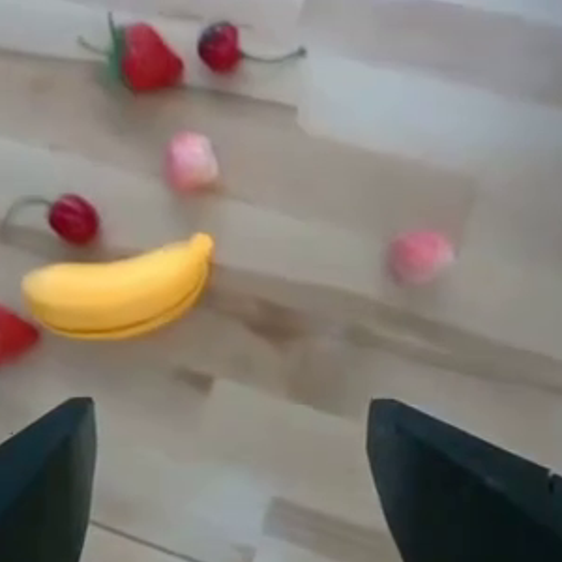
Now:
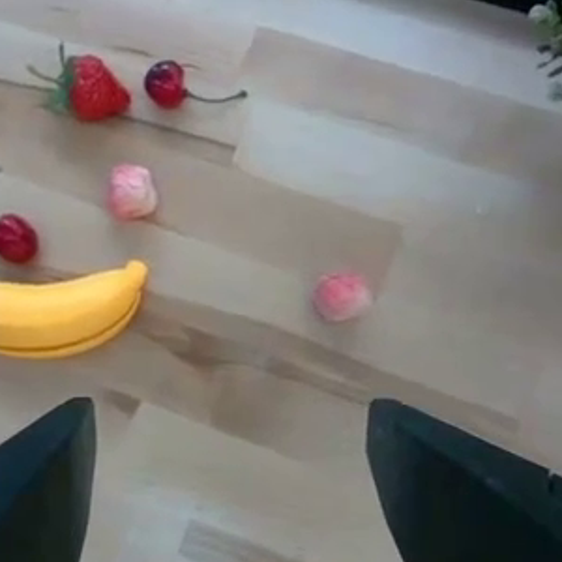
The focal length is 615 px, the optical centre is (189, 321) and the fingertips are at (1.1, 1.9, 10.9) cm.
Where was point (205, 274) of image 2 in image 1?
[272, 242]
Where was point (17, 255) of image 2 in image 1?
[79, 236]
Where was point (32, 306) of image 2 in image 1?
[96, 287]
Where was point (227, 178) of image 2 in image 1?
[290, 141]
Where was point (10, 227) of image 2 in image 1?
[70, 207]
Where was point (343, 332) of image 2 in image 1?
[423, 294]
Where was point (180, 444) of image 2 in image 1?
[258, 420]
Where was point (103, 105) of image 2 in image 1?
[156, 74]
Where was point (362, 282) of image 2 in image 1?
[441, 241]
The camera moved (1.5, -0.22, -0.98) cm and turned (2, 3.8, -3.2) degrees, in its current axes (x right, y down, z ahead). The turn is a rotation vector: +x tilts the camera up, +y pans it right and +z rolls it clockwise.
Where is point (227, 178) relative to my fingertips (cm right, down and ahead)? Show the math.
In image 1: (290, 141)
Lens distortion: small
Without the rotation = (290, 141) rotated by (-2, -3.8, 3.2) degrees = (257, 170)
Parallax in x = 257 - 227 = 30 px
Pixels from centre = 257 - 189 = 68 px
Depth = (focal length * move right - pixels from centre * move ahead) / parallax = (615 * 1.5 - 68 * (-0.98)) / 30 = (922.5 - (-66.64)) / 30 = 989.14 / 30 = 33.0 cm
Right of the camera = (x - centre x) * depth / focal length = (227 - 189) * 33.0 / 615 = 2.0 cm
Down from the camera = (y - centre y) * depth / focal length = (178 - 321) * 33.0 / 615 = -7.7 cm
Offset = (right, down, depth) - fingertips = (2.0, -7.7, 33.0) - (1.1, 1.9, 10.9) = (0.9, -9.6, 22.1) cm
Would closing now pinch that exact spot? no
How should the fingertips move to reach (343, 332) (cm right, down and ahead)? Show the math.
In image 1: (423, 294)
Lens distortion: small
Without the rotation = (423, 294) rotated by (-2, -3.8, 3.2) degrees = (378, 328)
Parallax in x = 378 - 343 = 35 px
Pixels from centre = 378 - 189 = 189 px
Depth = (focal length * move right - pixels from centre * move ahead) / parallax = (615 * 1.5 - 189 * (-0.98)) / 35 = (922.5 - (-185.22)) / 35 = 1107.72 / 35 = 31.6 cm
Right of the camera = (x - centre x) * depth / focal length = (343 - 189) * 31.6 / 615 = 7.9 cm
Down from the camera = (y - centre y) * depth / focal length = (332 - 321) * 31.6 / 615 = 0.6 cm
Offset = (right, down, depth) - fingertips = (7.9, 0.6, 31.6) - (1.1, 1.9, 10.9) = (6.8, -1.3, 20.7) cm
Would closing now pinch that exact spot? no
